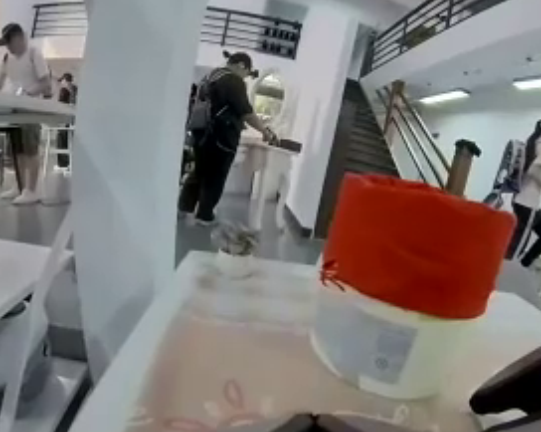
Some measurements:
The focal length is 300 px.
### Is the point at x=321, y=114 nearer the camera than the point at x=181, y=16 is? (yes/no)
No.

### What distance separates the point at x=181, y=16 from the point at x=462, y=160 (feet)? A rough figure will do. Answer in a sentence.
The estimated distance from the point at x=462, y=160 to the point at x=181, y=16 is 10 ft.

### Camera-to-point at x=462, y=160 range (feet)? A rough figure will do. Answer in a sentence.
Seen from the camera, the point at x=462, y=160 lies at a depth of 9 ft.

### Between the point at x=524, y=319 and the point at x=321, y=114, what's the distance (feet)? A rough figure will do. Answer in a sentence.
From the point at x=524, y=319 to the point at x=321, y=114 it is 9 ft.

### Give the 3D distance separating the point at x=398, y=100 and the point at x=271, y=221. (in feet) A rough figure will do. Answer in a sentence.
The straight-line distance between the point at x=398, y=100 and the point at x=271, y=221 is 10 ft.

